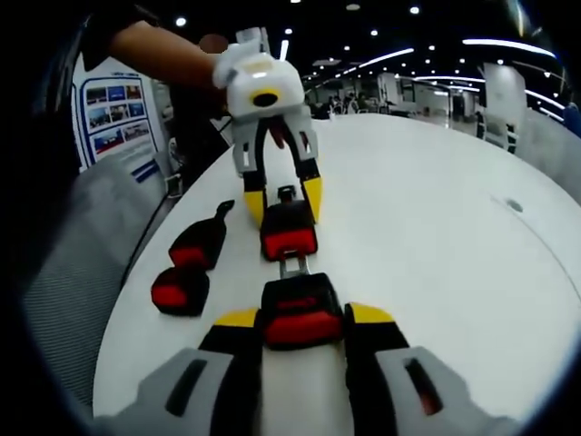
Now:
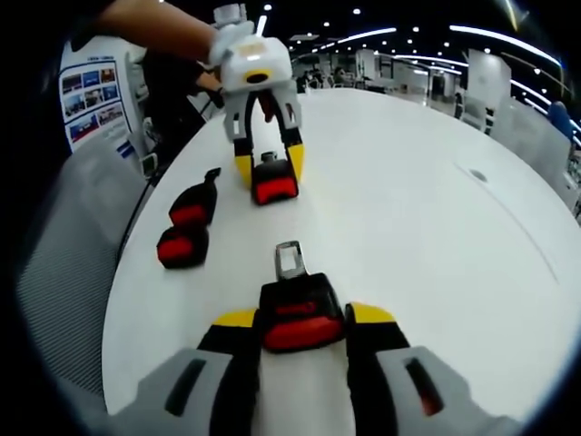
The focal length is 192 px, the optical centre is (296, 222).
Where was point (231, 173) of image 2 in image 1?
[242, 209]
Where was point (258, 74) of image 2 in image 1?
[265, 93]
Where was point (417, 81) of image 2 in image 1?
[438, 102]
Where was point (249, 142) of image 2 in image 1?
[261, 175]
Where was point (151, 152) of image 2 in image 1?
[175, 172]
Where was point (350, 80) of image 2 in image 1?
[374, 105]
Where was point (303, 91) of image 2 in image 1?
[328, 117]
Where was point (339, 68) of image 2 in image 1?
[362, 93]
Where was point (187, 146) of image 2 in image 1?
[206, 172]
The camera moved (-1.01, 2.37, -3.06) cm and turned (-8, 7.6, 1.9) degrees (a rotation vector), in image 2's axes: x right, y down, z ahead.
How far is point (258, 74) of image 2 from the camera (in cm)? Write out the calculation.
In image 1: (265, 93)
Lens distortion: too large to triangulate
Depth ≈ 14.3 cm
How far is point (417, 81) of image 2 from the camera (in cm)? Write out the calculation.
In image 1: (438, 102)
Lens distortion: too large to triangulate
Depth ≈ 366.9 cm
